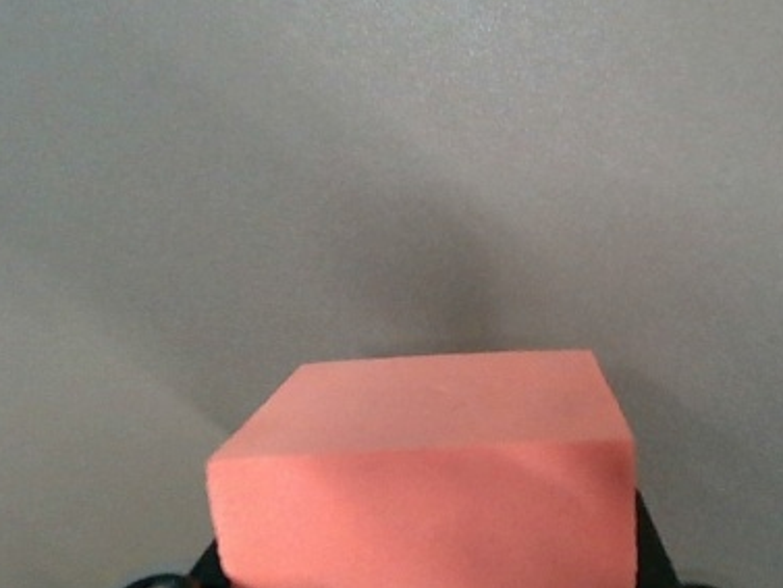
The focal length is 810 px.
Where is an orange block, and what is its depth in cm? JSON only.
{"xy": [424, 516], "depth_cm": 11.6}
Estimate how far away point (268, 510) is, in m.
0.12
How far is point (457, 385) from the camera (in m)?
0.15
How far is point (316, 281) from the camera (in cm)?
21.5
